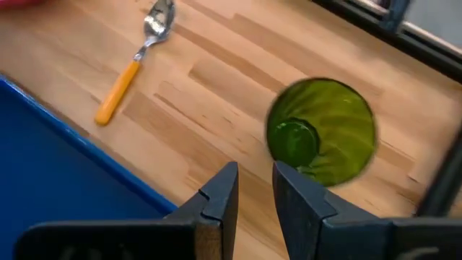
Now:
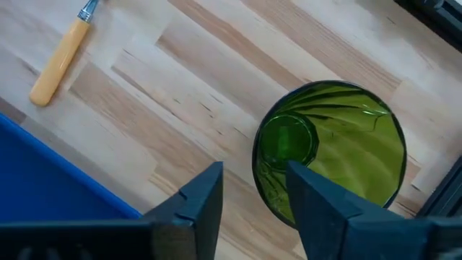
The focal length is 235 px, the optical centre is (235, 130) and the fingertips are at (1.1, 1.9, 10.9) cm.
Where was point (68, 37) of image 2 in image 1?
[123, 75]
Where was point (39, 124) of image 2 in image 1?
[99, 139]
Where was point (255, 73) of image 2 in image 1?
[265, 92]
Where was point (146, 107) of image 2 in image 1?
[180, 122]
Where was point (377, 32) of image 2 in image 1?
[359, 55]
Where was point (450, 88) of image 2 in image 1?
[426, 94]
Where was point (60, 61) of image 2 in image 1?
[117, 91]
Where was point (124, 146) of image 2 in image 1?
[163, 154]
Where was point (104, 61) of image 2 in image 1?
[149, 90]
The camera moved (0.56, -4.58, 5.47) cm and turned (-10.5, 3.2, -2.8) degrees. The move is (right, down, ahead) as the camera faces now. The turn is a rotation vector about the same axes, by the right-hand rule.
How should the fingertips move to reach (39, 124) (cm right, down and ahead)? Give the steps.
Match in image 1: (99, 139)
Lens distortion: small
Corrected for the turn = (99, 139) rotated by (10.5, -3.2, 2.8) degrees = (80, 88)
Disparity in x = 80 - 39 = 41 px
Pixels from centre = 80 - 235 = -155 px
Depth = (focal length × move right - pixels from centre × move ahead) / disparity = (235 × 0.56 - (-155) × 5.47) / 41 = (131.6 - (-847.85)) / 41 = 979.45 / 41 = 23.9 cm
Right of the camera ≈ -20.3 cm
Down from the camera ≈ -0.6 cm
Offset = (right, down, depth) - fingertips = (-20.3, -0.6, 23.9) - (1.1, 1.9, 10.9) = (-21.4, -2.5, 13.0) cm
Would the fingertips close on that exact spot? no
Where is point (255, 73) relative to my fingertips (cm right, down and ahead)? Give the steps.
Match in image 1: (265, 92)
Lens distortion: small
Corrected for the turn = (265, 92) rotated by (10.5, -3.2, 2.8) degrees = (256, 48)
Disparity in y = 48 - 73 = -25 px
Pixels from centre = 48 - 130 = -82 px
Depth = (focal length × move down - pixels from centre × move ahead) / disparity = (235 × (-4.58) - (-82) × 5.47) / (-25) = (-1076.3 - (-448.54)) / (-25) = -627.76 / (-25) = 25.1 cm
Right of the camera = (x - centre x) × depth / focal length = (255 - 235) × 25.1 / 235 = 2.1 cm
Down from the camera = (y - centre y) × depth / focal length = (73 - 130) × 25.1 / 235 = -6.1 cm
Offset = (right, down, depth) - fingertips = (2.1, -6.1, 25.1) - (1.1, 1.9, 10.9) = (1.0, -8.0, 14.2) cm
Would the fingertips close on that exact spot? no
